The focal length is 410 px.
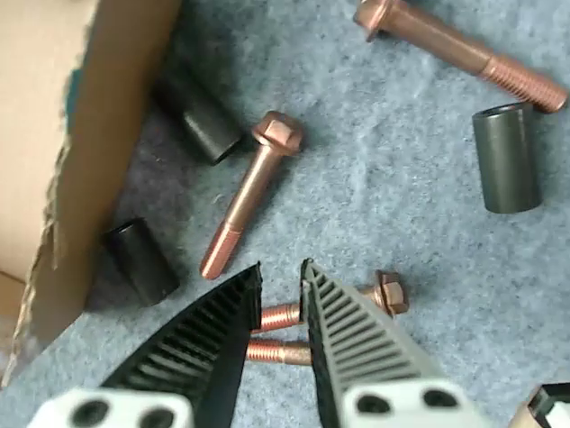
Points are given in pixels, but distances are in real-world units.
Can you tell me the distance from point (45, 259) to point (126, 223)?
35 millimetres

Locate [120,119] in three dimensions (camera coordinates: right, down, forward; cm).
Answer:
(-5.7, -3.3, 14.2)

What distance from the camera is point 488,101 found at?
0.142 meters

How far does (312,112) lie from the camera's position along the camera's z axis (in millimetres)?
152

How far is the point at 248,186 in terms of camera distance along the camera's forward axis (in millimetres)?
155

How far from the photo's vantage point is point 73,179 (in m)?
0.129

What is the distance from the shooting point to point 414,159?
0.152 meters

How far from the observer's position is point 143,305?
17.3cm

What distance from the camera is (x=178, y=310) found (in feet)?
0.619

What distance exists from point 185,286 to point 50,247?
0.199 ft

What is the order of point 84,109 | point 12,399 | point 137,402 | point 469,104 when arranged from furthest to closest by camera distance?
point 12,399 → point 469,104 → point 84,109 → point 137,402

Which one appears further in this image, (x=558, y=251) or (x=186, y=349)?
(x=558, y=251)

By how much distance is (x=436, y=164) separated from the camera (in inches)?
5.95

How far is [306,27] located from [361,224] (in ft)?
0.250

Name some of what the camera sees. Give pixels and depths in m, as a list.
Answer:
- cardboard box (51, 105): 0.165 m

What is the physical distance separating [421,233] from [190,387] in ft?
0.362

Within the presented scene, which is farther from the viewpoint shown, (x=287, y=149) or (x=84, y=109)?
(x=287, y=149)

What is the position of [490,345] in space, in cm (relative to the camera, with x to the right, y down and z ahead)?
(8.6, 5.5, 17.0)
